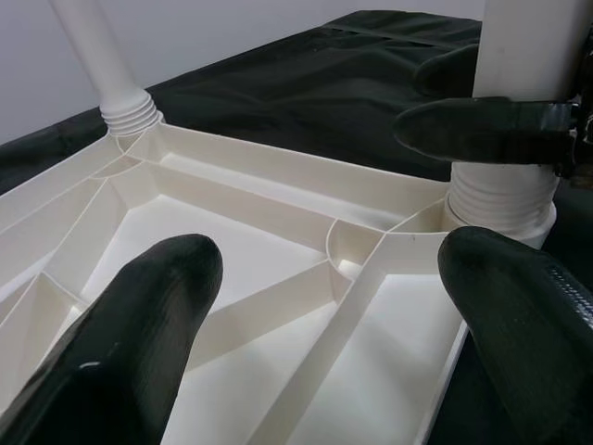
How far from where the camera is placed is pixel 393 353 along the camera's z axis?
18.3 cm

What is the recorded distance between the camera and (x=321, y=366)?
178mm

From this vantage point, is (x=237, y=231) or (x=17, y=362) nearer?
(x=17, y=362)

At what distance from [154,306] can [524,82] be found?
15.7cm

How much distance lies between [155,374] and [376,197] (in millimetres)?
204

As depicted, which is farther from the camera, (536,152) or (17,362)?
(17,362)

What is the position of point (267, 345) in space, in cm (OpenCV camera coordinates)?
(-1.8, 6.6, 20.3)

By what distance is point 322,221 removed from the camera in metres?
0.230

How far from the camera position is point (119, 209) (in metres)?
0.304

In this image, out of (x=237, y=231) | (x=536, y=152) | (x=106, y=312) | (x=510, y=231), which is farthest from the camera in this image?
(x=237, y=231)

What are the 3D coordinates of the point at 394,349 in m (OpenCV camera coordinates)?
(0.046, 0.062, 0.184)

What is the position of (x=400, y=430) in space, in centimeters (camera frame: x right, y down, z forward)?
(4.1, 8.6, 15.6)

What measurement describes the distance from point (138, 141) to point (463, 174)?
27.9 cm

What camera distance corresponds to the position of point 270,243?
26.0cm

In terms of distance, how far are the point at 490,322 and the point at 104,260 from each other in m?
0.264

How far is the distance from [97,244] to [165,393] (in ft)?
0.783

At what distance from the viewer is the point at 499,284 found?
77 mm

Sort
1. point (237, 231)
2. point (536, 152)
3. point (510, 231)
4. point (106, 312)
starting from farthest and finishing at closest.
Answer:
1. point (237, 231)
2. point (510, 231)
3. point (536, 152)
4. point (106, 312)

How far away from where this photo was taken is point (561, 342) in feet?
0.198

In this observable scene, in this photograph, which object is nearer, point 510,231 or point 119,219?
point 510,231

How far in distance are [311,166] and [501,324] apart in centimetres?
20.5

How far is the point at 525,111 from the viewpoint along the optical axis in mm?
137

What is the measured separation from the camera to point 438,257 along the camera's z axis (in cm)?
10.3
